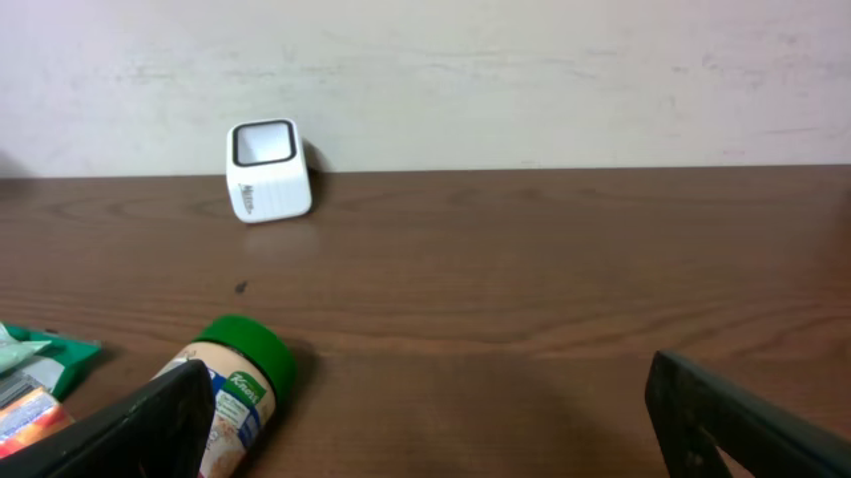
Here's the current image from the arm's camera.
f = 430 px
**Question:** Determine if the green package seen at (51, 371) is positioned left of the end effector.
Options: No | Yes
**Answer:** Yes

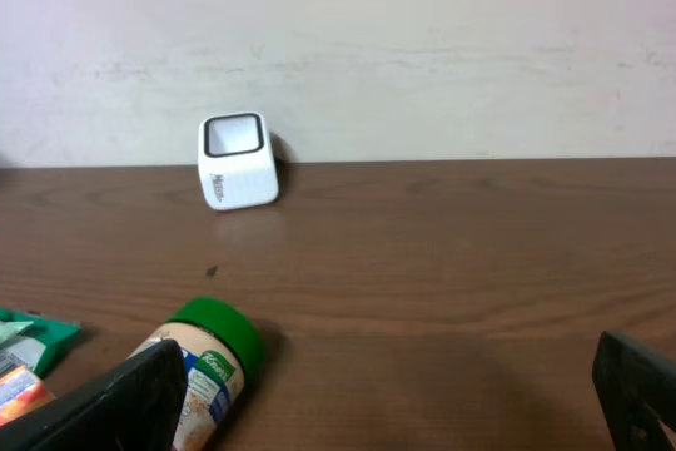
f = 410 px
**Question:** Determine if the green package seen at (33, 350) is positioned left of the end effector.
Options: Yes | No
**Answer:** Yes

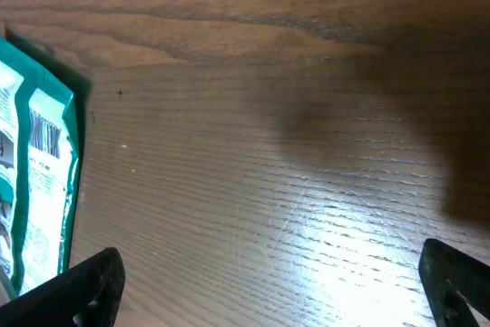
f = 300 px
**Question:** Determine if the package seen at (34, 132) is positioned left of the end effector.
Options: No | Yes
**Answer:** Yes

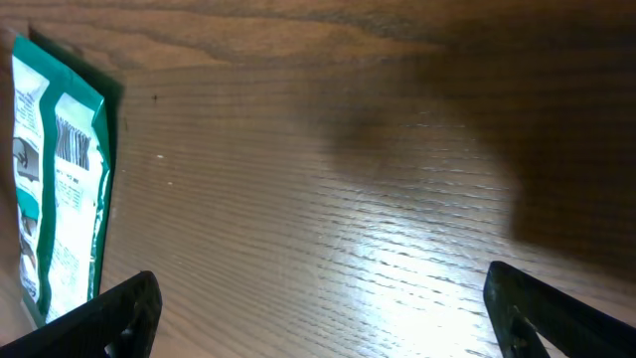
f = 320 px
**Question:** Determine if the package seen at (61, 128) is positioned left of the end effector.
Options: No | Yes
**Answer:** Yes

